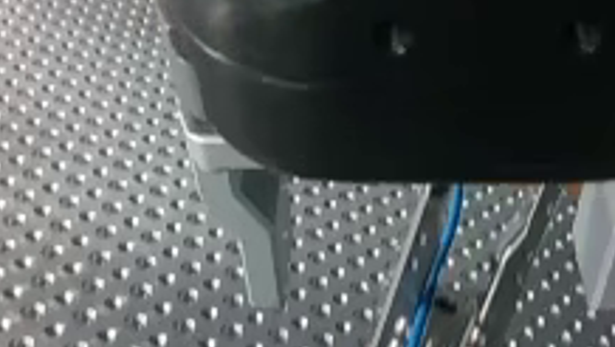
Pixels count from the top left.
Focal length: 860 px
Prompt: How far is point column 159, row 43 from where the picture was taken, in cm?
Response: 59.6 centimeters

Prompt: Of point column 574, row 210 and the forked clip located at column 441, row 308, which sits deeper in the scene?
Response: Point column 574, row 210

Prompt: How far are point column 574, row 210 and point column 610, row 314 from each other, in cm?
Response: 10.1 centimeters

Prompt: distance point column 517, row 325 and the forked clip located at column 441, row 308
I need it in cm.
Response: 21.7 centimeters

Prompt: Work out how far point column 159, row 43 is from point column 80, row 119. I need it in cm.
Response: 12.2 centimeters

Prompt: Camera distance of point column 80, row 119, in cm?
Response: 49.2 centimeters

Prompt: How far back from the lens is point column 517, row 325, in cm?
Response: 40.5 centimeters

